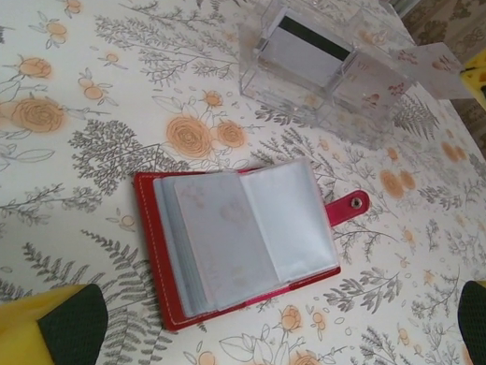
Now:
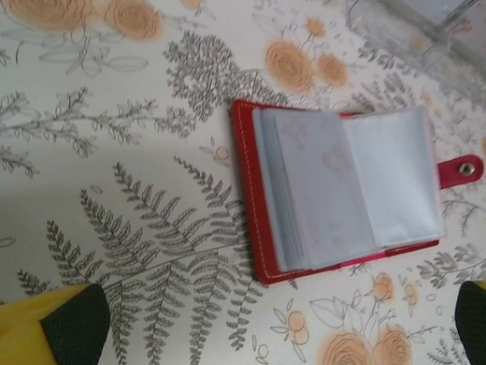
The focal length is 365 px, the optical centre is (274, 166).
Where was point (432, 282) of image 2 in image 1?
[339, 306]
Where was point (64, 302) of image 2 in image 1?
on the gripper
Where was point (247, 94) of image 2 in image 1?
[150, 166]
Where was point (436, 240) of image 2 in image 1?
[337, 269]
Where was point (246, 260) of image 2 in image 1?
[154, 312]
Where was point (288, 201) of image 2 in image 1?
[190, 254]
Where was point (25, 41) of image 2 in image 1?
out of view
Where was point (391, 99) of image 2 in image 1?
[289, 151]
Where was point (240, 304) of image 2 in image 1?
[151, 353]
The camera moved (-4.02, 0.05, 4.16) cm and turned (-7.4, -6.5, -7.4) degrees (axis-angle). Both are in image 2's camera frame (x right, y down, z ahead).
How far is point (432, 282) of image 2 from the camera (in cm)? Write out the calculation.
Same point in image 1: (339, 306)
Lens distortion: small
Corrected for the turn = (339, 306) rotated by (7.4, 6.5, 7.4) degrees = (364, 266)
Shift in x = 364 − 432 = -68 px
Pixels from centre = 364 − 274 = 90 px
Depth = (focal length × move right − pixels from centre × move ahead) / shift = (365 × (-4.02) − 90 × 4.16) / (-68) = (-1467.3 − 374.4) / (-68) = -1841.7 / (-68) = 27.1 cm
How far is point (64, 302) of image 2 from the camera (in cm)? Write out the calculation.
Same point in image 1: it moves with the camera, so can't triangulate
Depth ≈ 7.8 cm
